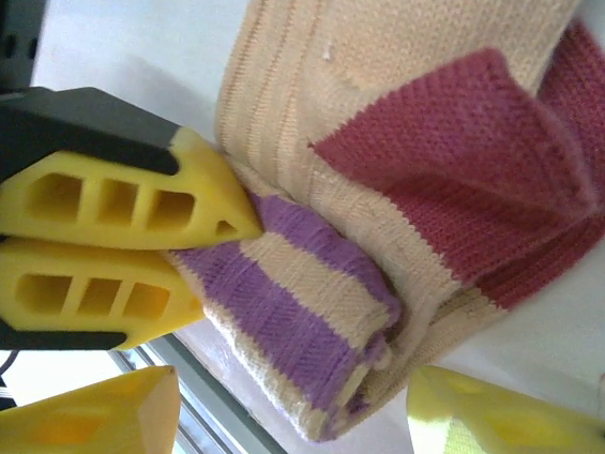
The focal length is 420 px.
- Nearer to camera: the spot at pixel (x=299, y=172), or the spot at pixel (x=335, y=433)? Reply in plain English.
- Measured from the camera, the closer of the spot at pixel (x=299, y=172) and the spot at pixel (x=335, y=433) is the spot at pixel (x=335, y=433).
- For this image, determine the depth of the spot at pixel (x=426, y=46). (Unit: cm) Reply in plain English.
- From the lens, the spot at pixel (x=426, y=46) is about 8cm away.
- does the spot at pixel (x=601, y=137) exceed 10cm in distance from the camera
- no
- How far back from the lens is the spot at pixel (x=91, y=303) in cm? Reply in plain English.
- Looking through the camera, the spot at pixel (x=91, y=303) is about 10cm away.
- What distance is there between the spot at pixel (x=426, y=46) and the spot at pixel (x=107, y=179) in cm? Reply in plain English.
- Going straight from the spot at pixel (x=426, y=46) to the spot at pixel (x=107, y=179) covers 7cm.
- Guess how far the spot at pixel (x=283, y=157) is from the lens. (Unit: cm) Reply in plain English.
- By my estimate, the spot at pixel (x=283, y=157) is 11cm from the camera.
- Between the spot at pixel (x=91, y=303) and the spot at pixel (x=601, y=137), what's the distance in cm? Reply in plain English.
- Measured in 3D, the distance from the spot at pixel (x=91, y=303) to the spot at pixel (x=601, y=137) is 11cm.
